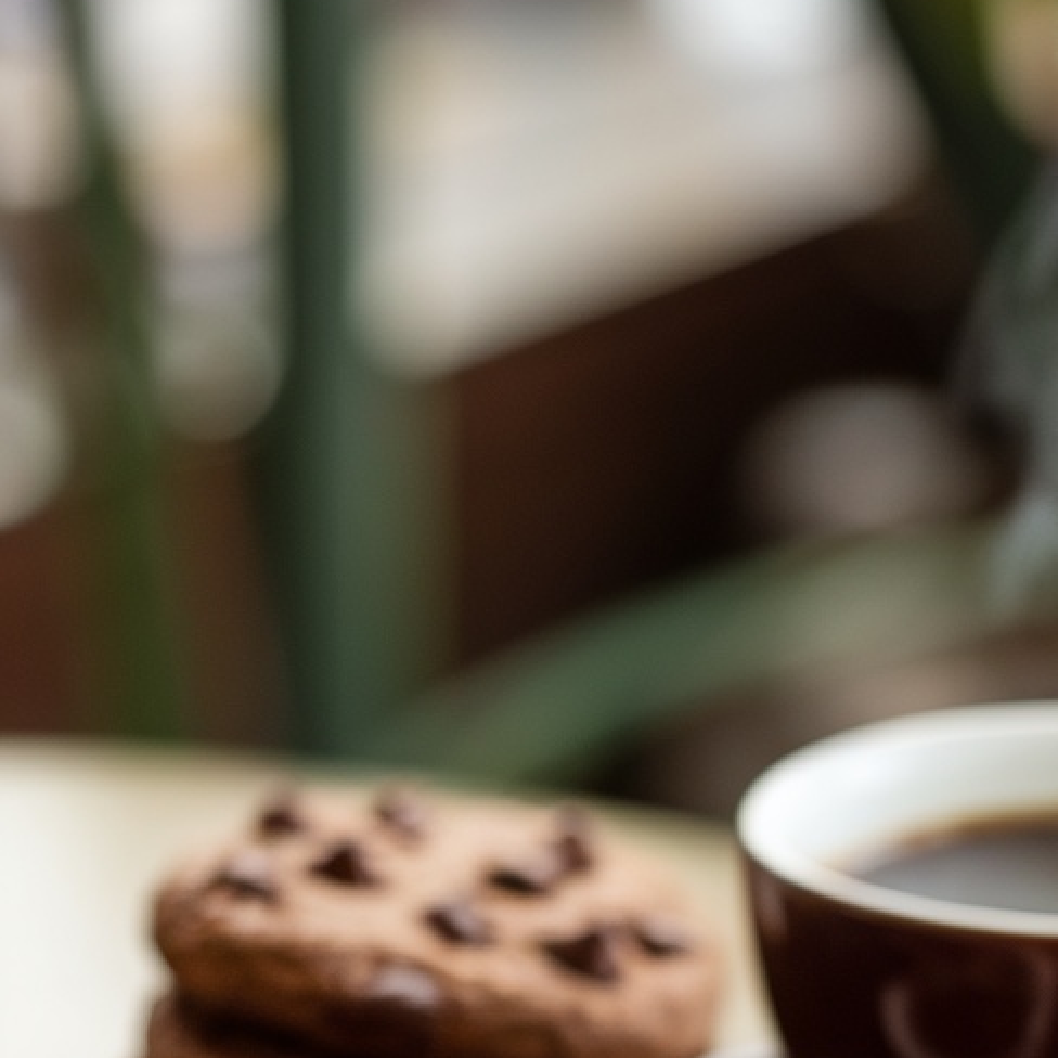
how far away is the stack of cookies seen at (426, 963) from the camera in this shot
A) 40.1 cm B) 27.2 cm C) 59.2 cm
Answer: C
